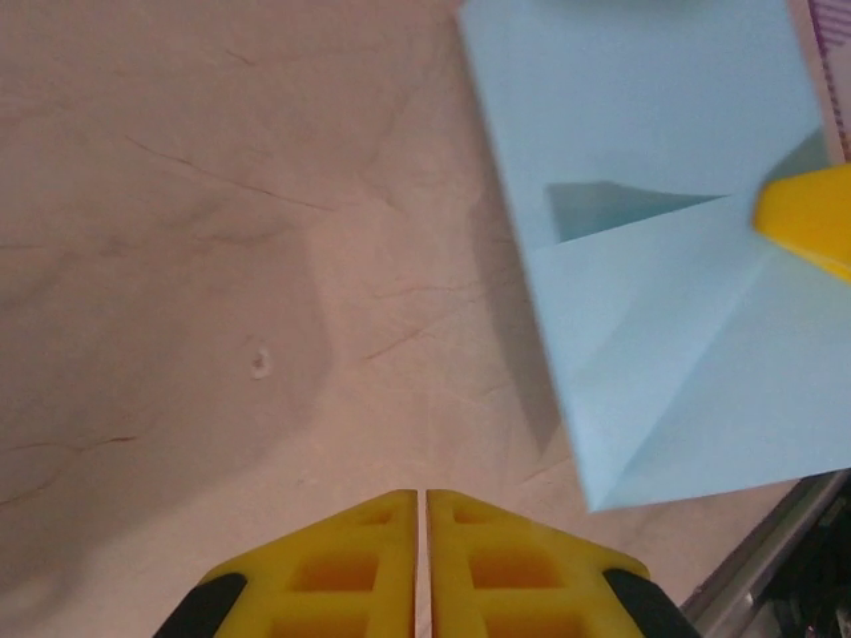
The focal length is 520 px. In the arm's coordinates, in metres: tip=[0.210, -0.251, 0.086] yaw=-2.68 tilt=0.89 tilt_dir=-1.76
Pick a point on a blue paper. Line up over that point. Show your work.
Blue paper: pixel (642, 118)
Spot straight below the gripper: (275, 487)
Offset right in the picture ≈ 0.099 m
Offset up in the picture ≈ 0.120 m
Picture right, in the arm's axes = (cos(yaw), sin(yaw)) = (cos(-2.68), sin(-2.68)) = (-0.895, -0.445)
Picture up, in the arm's axes = (-sin(yaw), cos(yaw)) = (0.445, -0.895)
Move = offset right × picture right + offset up × picture up = 0.099 × (-0.895, -0.445) + 0.120 × (0.445, -0.895) = (-0.035, -0.151) m
Goal = tip + move = (0.210, -0.251) + (-0.035, -0.151) = (0.175, -0.402) m
Length of the move = √((-0.035)² + (-0.151)²) = 0.155 m
Lined up already (within 0.02 m)? 0.155 ≥ 0.02, so no
